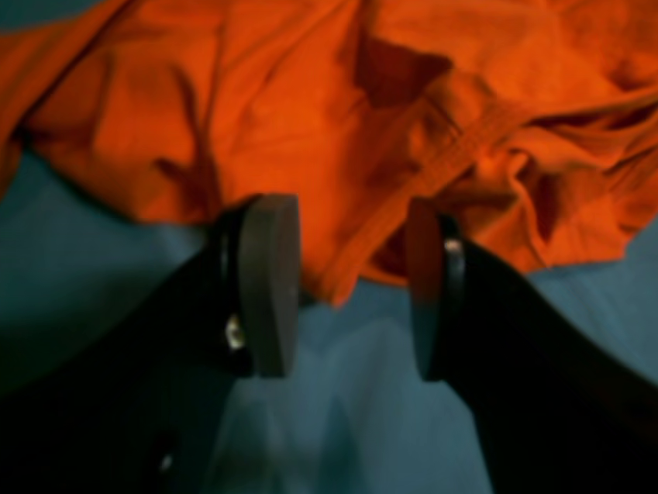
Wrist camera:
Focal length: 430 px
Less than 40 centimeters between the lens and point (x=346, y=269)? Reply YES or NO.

YES

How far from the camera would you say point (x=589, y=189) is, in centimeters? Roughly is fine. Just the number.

17

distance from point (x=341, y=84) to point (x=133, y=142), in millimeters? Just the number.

106

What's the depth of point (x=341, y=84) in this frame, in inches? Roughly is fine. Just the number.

8

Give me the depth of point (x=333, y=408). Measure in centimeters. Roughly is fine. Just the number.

19

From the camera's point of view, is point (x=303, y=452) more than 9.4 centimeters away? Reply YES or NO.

YES

